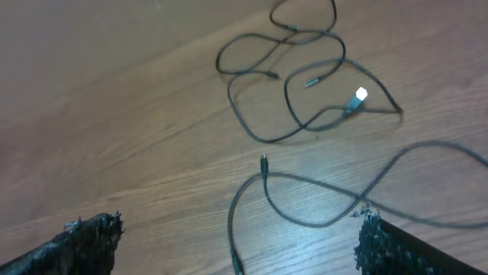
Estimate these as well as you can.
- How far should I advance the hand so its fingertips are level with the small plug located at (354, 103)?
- 12.1 inches
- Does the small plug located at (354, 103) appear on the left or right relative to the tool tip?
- right
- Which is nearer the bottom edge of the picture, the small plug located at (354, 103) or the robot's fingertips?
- the robot's fingertips
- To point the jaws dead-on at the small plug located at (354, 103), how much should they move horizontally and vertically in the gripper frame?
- 7.0 inches to the right / 1.7 inches down
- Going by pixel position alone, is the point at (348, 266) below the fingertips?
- yes
